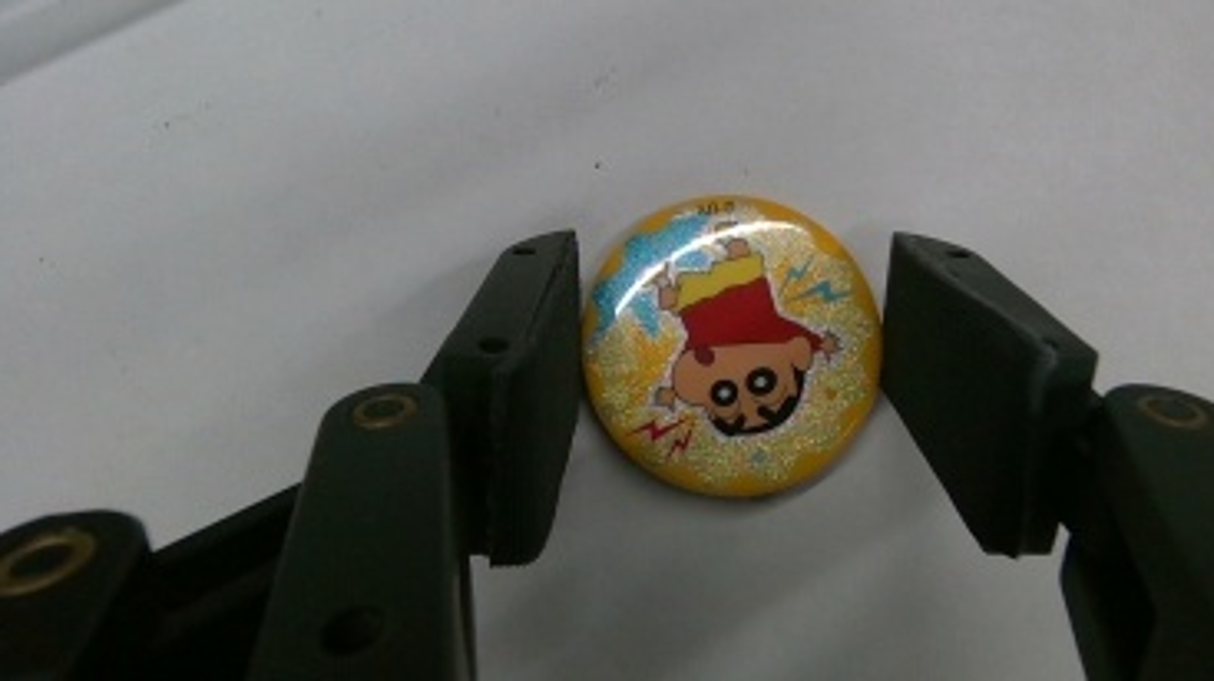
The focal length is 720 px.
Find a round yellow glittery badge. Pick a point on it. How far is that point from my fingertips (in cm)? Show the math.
Where the fingertips would meet: pixel (750, 325), depth: about 11.2 cm
Round yellow glittery badge: pixel (729, 325), depth: about 10.4 cm
Forward = object depth - fingertip depth = 10.4 - 11.2 = -0.8 cm
Right of the fingertips: about -0.4 cm
Down from the fingertips: about 0.0 cm
Distance = sqrt(forward^2 + right^2 + down^2) = sqrt((-0.8)^2 + (-0.4)^2 + 0.0^2) = 0.9 cm
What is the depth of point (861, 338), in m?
0.09
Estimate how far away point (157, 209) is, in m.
0.11
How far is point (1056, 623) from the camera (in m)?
0.10
